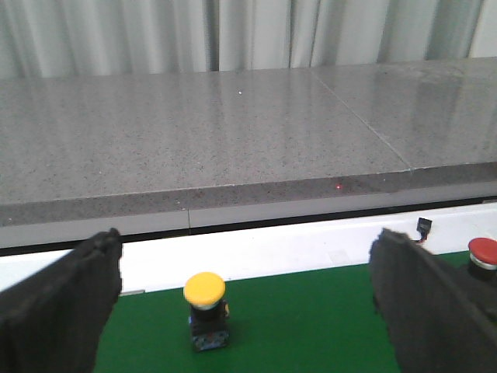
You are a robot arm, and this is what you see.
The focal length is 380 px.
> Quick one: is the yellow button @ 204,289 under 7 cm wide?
yes
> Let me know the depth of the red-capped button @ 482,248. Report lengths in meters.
Its depth is about 0.403 m.
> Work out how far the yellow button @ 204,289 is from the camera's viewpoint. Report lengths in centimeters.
Approximately 35.3 cm.
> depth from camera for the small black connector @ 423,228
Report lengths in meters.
Its depth is about 0.640 m.
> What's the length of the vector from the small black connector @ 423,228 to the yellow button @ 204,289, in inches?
They're about 17.3 in apart.
